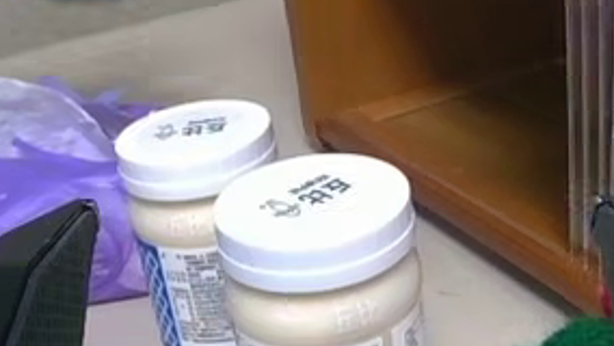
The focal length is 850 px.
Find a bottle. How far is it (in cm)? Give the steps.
Position in the image: (318, 228)
Edge pixels: (239, 343), (421, 315)
Apparent span = sqrt((421 - 239)**2 + (343 - 315)**2) = 184 px
Physical span ~ 5.3 cm
Depth = focal length * physical span / apparent span = 850 * 5.3 / 184 = 24.5 cm
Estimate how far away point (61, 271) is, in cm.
9.4
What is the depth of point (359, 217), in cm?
23.1
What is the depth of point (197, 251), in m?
0.294
